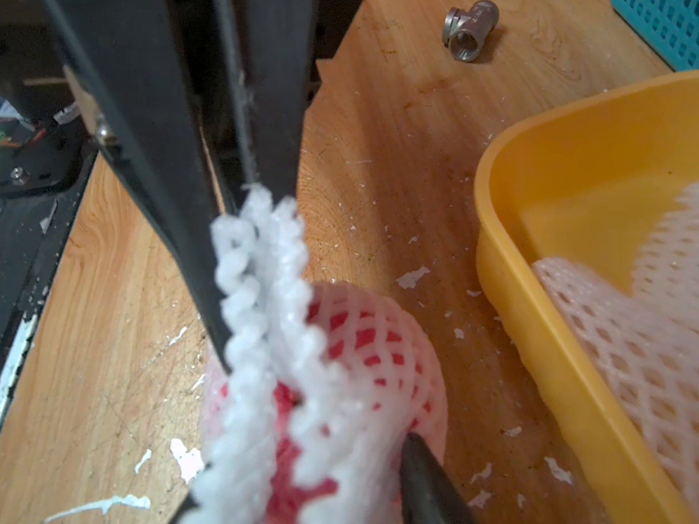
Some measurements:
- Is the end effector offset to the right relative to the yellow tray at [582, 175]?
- Nope.
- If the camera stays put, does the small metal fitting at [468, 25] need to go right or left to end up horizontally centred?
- Left.
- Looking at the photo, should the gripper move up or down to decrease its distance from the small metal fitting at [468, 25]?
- Up.
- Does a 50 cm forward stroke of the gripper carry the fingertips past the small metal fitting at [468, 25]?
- Yep.
